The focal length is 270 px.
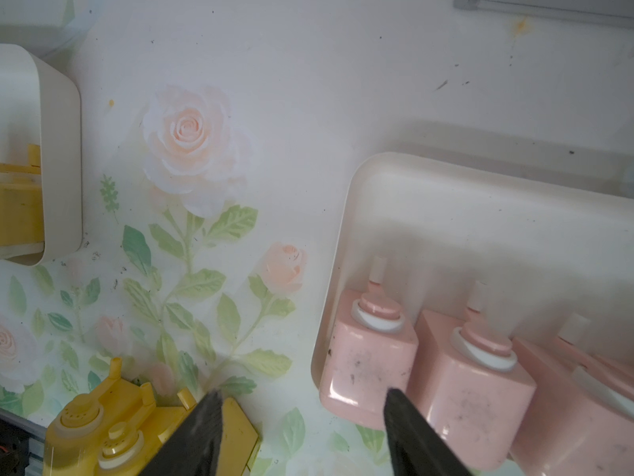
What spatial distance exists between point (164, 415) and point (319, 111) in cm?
33.0

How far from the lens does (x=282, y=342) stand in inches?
10.31

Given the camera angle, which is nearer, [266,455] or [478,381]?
[478,381]

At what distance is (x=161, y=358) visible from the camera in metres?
0.29

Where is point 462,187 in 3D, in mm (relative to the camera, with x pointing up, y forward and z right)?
(37, 220, 115)

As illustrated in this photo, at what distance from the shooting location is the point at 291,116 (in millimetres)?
236

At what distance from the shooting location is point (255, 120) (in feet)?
0.79

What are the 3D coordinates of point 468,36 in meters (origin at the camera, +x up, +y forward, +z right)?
(0.140, 0.211, 0.112)

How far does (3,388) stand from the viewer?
0.34m

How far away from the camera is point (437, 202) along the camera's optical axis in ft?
0.73

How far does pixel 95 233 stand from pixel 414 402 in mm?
344

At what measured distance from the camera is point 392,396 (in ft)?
0.29

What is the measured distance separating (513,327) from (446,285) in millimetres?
61

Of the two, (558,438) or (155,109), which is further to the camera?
(155,109)

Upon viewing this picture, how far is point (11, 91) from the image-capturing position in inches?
10.81

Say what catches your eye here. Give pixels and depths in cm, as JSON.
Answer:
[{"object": "pink sharpeners", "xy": [465, 379], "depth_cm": 15.9}]

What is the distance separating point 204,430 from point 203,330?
0.23 meters

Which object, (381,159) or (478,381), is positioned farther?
(381,159)
